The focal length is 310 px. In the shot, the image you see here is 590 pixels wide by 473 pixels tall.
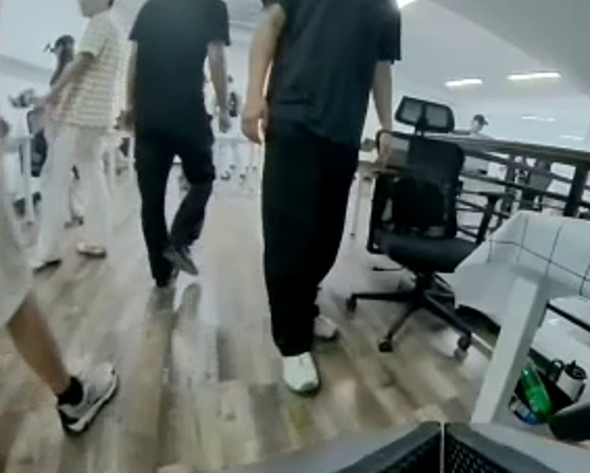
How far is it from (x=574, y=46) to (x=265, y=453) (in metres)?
4.25

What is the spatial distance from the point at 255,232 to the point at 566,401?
263.2 cm

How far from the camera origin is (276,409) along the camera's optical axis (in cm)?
98.5

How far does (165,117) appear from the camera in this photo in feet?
5.32

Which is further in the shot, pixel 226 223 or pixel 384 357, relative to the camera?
pixel 226 223

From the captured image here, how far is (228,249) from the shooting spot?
97.84 inches

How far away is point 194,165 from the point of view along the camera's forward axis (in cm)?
183.8

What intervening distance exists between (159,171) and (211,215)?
1.69 m

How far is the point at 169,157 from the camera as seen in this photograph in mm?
1774

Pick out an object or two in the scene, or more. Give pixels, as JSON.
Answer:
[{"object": "office chair", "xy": [422, 228]}]

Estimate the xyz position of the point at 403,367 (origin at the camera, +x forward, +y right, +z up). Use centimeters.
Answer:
(114.2, 39.8, -52.6)

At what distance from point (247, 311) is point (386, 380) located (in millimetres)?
785

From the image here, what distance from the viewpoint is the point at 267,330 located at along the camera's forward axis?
1.44 m

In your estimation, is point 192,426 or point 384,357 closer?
point 192,426

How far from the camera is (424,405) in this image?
935 mm

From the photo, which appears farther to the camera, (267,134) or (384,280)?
(384,280)

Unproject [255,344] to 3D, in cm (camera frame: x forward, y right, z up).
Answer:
(134.5, -18.1, -44.1)

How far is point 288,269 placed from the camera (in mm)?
1071
